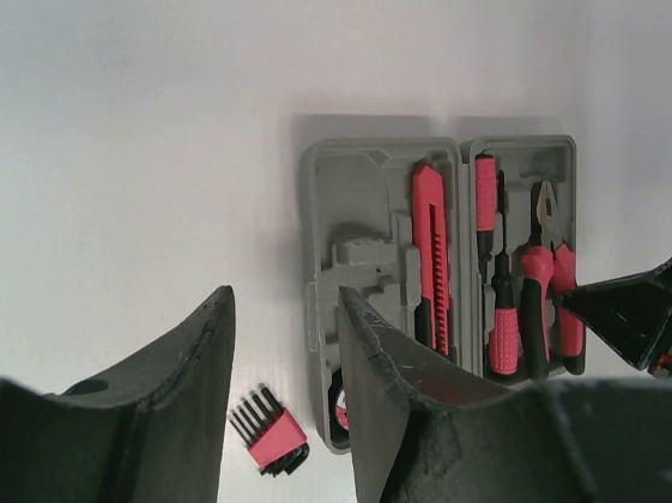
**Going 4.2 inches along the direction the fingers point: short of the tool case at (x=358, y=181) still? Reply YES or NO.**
YES

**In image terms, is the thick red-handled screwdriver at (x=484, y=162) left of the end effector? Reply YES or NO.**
NO

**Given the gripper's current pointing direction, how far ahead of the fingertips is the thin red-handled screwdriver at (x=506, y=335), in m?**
0.092 meters

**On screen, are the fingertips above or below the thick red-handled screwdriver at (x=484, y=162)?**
below

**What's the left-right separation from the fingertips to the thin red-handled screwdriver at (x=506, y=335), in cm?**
right by 16.9 centimeters

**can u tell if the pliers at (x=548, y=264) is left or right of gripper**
right

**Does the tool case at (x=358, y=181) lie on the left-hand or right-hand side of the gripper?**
right

